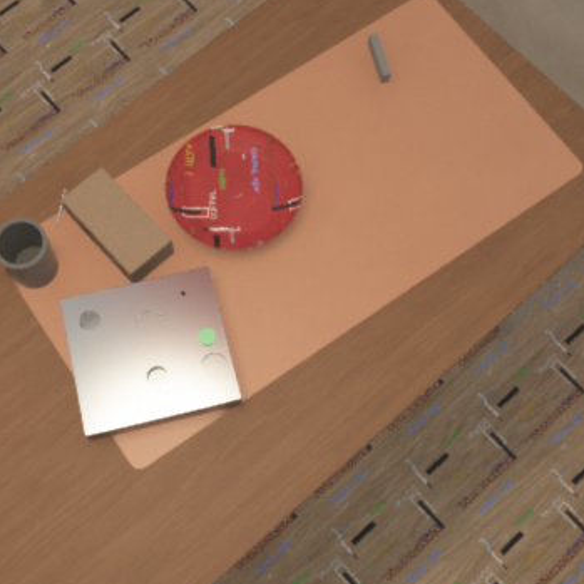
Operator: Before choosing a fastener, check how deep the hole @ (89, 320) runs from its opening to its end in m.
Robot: About 0.02m
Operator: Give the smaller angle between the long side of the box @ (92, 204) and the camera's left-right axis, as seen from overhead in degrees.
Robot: About 47°
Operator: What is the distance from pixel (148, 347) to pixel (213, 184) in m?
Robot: About 0.23m
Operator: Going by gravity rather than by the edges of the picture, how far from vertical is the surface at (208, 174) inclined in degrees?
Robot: About 90°
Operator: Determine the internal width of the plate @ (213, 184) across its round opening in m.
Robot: About 0.16m
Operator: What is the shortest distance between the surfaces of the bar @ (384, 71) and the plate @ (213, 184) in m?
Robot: About 0.16m
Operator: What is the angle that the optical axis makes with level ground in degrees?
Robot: About 71°
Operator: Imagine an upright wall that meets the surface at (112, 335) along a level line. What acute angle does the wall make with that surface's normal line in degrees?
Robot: About 0°
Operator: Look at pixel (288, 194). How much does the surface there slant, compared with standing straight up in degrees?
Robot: About 59°
